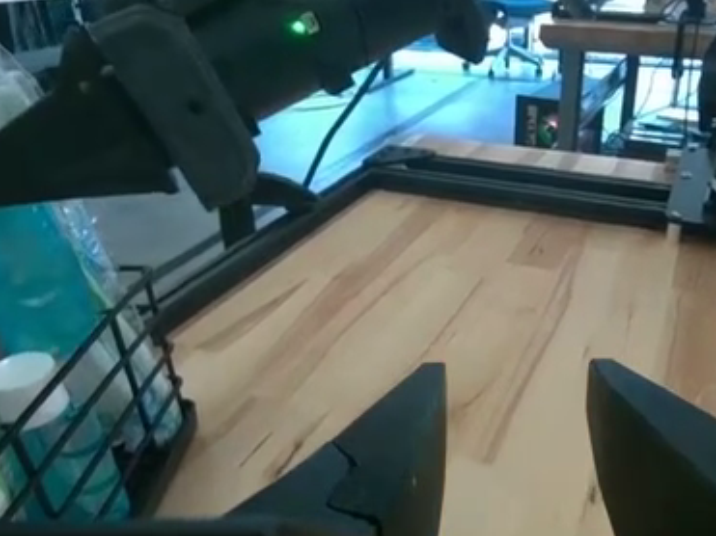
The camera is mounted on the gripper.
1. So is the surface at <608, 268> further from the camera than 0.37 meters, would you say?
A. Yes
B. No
A
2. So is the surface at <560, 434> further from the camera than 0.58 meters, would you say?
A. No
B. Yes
A
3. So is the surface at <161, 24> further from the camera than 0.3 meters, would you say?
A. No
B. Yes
A
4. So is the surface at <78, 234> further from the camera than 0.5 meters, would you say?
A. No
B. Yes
A
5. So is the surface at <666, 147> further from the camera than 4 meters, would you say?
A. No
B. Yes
A
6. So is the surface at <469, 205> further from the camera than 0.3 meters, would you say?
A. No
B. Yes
B
